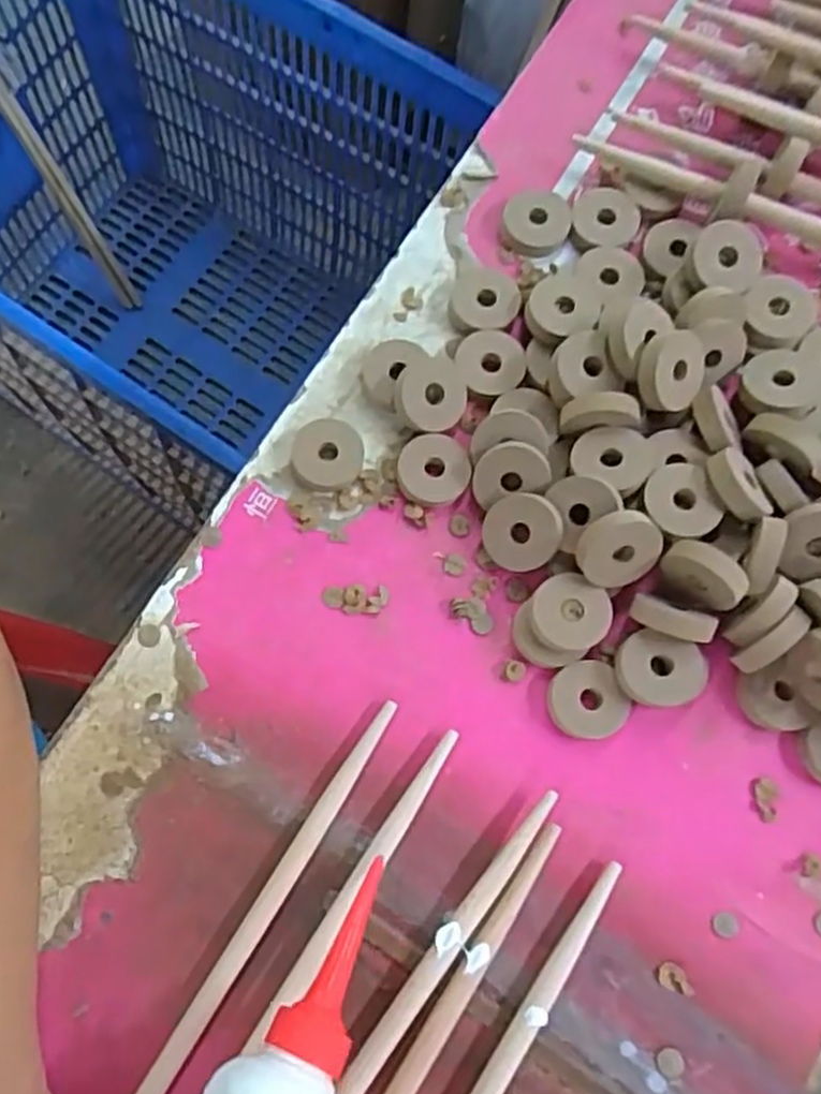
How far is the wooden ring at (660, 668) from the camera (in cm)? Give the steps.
Edges: (614, 668), (708, 668)
True size ≈ 4.2 cm
Apparent size = 708 − 614 = 94 px
Focal length ≈ 760 px
Depth = focal length × true size ÷ apparent size = 760 × 4.2 ÷ 94 = 34.0 cm
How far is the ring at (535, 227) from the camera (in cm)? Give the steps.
Edges: (500, 223), (572, 223)
True size ≈ 3.7 cm
Apparent size = 572 − 500 = 72 px
Depth = focal length × true size ÷ apparent size = 760 × 3.7 ÷ 72 = 39.1 cm
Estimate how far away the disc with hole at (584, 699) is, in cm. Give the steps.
Edges: (546, 701), (630, 701)
True size ≈ 3.8 cm
Apparent size = 630 − 546 = 84 px
Depth = focal length × true size ÷ apparent size = 760 × 3.8 ÷ 84 = 34.4 cm
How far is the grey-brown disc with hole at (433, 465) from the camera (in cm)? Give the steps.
Edges: (395, 469), (471, 469)
True size ≈ 3.7 cm
Apparent size = 471 − 395 = 76 px
Depth = focal length × true size ÷ apparent size = 760 × 3.7 ÷ 76 = 37.0 cm
